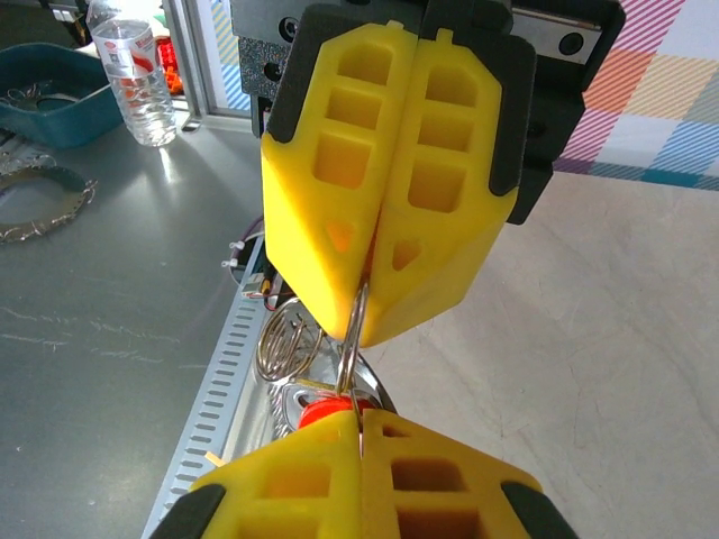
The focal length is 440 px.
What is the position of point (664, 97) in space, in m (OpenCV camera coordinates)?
(0.443, -0.249, 0.624)

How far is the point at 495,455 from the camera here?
1.293 feet

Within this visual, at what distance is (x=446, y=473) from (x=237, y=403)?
375 mm

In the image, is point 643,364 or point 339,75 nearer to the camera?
point 339,75

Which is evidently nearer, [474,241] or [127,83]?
[474,241]

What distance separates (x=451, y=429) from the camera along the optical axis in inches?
16.03

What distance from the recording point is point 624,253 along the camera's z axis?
56.6cm

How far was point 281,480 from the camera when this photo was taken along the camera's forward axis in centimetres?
7.2

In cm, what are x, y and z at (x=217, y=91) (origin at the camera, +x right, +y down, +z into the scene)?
(-22.0, -28.9, 70.7)

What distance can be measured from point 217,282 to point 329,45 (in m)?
0.439

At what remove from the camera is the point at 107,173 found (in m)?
0.609

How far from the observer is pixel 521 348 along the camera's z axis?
18.40 inches

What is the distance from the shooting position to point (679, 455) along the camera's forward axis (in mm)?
403

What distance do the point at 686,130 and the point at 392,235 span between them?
0.788 meters

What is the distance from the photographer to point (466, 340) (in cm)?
47.0

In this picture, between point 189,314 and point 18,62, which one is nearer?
point 189,314

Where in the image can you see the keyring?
[354,337]

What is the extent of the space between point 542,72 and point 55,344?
49.1 centimetres
